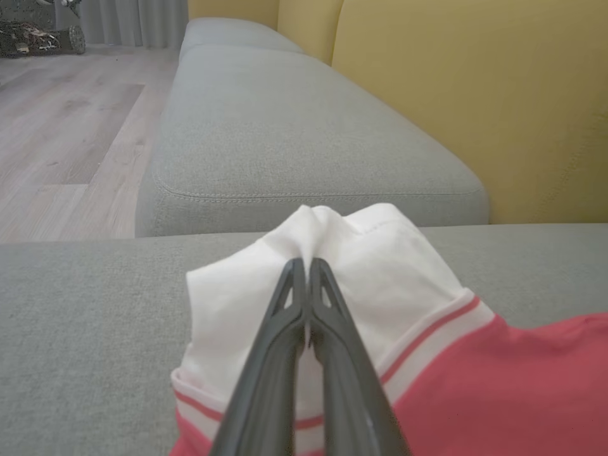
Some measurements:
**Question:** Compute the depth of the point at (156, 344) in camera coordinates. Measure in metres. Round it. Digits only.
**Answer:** 0.17

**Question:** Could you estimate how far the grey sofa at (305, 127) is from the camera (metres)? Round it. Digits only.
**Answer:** 0.52

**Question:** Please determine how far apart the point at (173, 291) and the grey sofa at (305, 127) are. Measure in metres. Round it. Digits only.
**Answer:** 0.39

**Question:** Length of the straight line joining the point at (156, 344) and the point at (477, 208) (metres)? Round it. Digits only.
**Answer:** 0.52

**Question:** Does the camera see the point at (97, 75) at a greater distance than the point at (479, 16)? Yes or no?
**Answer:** Yes.

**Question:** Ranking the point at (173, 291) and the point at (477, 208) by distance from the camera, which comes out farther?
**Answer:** point at (477, 208)

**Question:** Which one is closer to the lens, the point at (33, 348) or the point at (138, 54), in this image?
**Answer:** point at (33, 348)

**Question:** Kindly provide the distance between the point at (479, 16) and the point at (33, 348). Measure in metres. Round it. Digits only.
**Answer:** 0.80

